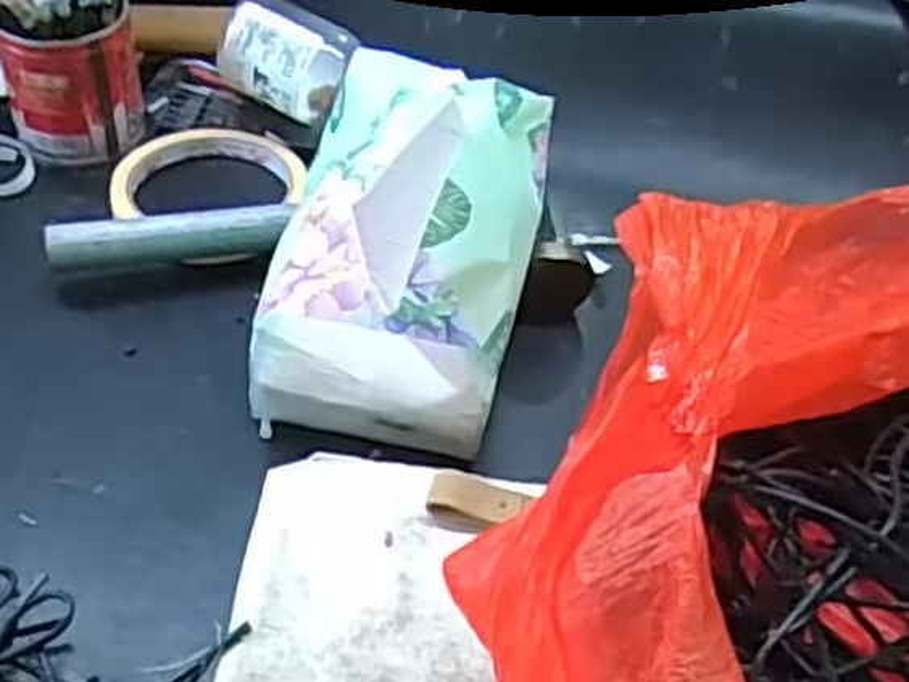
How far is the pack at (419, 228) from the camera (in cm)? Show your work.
Edges: (445, 67), (346, 435)
Actual size ≈ 14.9 cm
Apparent size = sqrt((445 - 346)^2 + (435 - 67)^2) = 381 px
Focal length ≈ 1080 px
Depth = focal length * actual size / apparent size = 1080 * 14.9 / 381 = 42.2 cm
